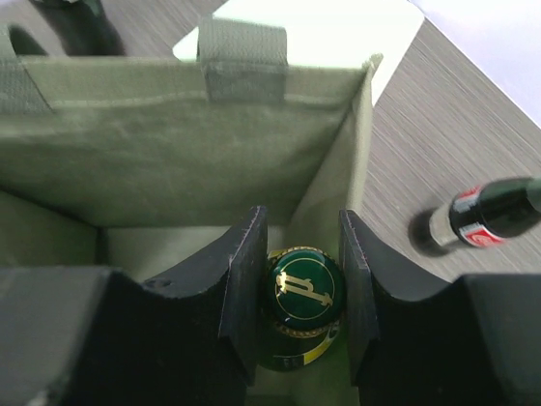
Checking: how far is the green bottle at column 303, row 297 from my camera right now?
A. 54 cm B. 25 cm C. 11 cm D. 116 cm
C. 11 cm
